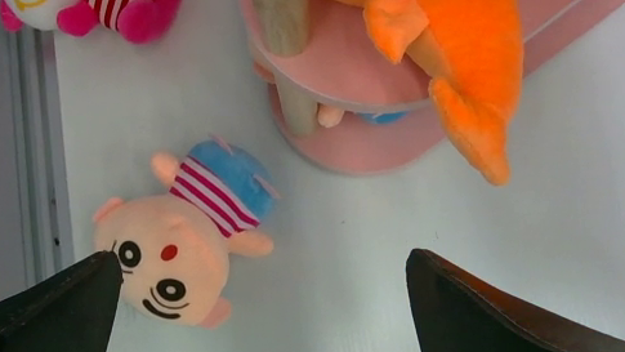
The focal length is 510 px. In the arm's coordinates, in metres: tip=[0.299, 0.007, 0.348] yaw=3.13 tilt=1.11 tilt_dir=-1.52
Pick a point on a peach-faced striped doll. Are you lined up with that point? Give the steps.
Peach-faced striped doll: at (168, 257)
Spot straight below the gripper: (309, 302)
Gap right in the image: about -0.105 m
Gap up in the image: about 0.033 m
Image right, in the arm's axes = (cos(yaw), sin(yaw)) = (cos(3.13), sin(3.13)) = (-1.000, 0.012)
Image up, in the arm's axes = (-sin(yaw), cos(yaw)) = (-0.012, -1.000)
Move = gap right * image right + gap up * image up = -0.105 * (-1.000, 0.012) + 0.033 * (-0.012, -1.000) = (0.105, -0.034) m
Goal = tip + move = (0.299, 0.007) + (0.105, -0.034) = (0.404, -0.027) m
Distance to move = sqrt(0.105^2 + (-0.034)^2) = 0.110 m
Lined up (within 0.02 m)? 0.110 >= 0.02, so no
